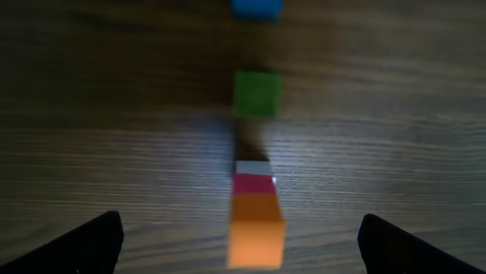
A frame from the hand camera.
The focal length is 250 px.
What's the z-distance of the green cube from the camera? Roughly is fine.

Around 14 centimetres.

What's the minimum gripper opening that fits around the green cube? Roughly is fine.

Around 3 centimetres.

